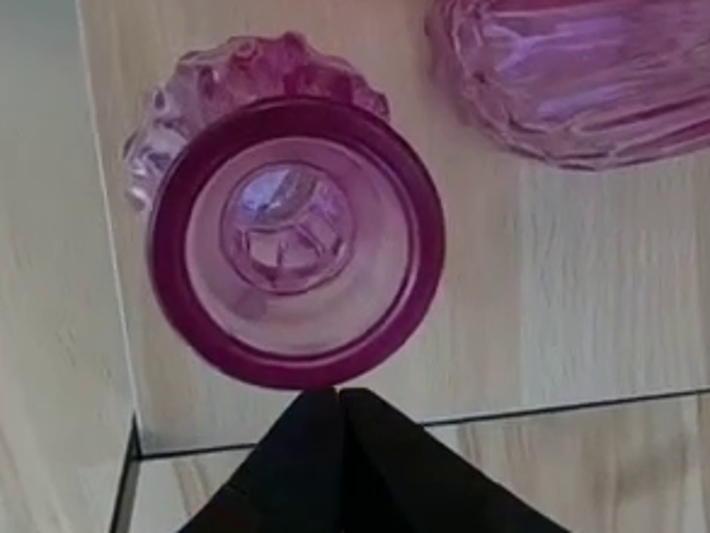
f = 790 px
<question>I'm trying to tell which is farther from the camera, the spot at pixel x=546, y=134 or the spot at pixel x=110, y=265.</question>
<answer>spot at pixel x=110, y=265</answer>
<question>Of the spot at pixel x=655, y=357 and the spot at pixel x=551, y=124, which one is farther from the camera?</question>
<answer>spot at pixel x=655, y=357</answer>
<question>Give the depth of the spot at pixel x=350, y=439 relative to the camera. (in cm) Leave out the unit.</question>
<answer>8.8</answer>
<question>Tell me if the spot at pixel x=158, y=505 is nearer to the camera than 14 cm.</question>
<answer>no</answer>
